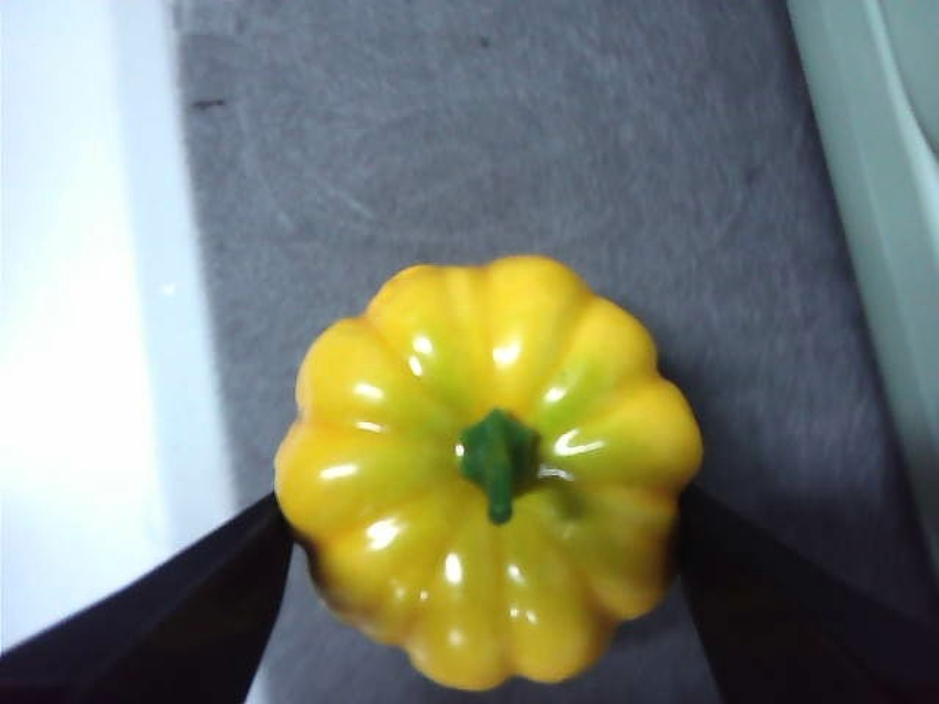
In this image, is the pumpkin at x=487, y=467 narrower than 20 cm? Yes or no? -> yes
